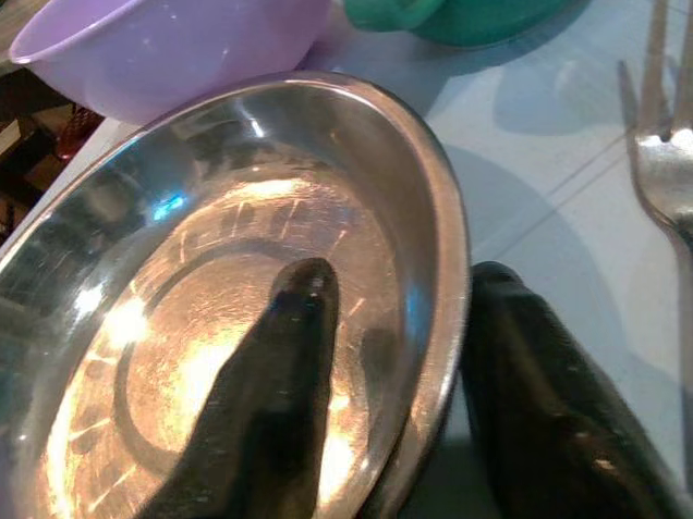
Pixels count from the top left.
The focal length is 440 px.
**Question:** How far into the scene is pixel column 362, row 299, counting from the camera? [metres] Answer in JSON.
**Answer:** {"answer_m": 0.123}

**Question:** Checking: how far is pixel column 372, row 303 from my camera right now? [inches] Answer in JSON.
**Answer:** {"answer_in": 4.7}

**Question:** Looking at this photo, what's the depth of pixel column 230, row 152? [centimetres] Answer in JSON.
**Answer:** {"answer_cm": 16.5}

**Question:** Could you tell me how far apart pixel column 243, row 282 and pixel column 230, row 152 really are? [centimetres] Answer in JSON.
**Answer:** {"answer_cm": 5.0}

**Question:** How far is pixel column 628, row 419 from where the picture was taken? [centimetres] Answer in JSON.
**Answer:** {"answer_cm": 6.6}

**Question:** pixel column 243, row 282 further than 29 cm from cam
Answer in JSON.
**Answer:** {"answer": false}

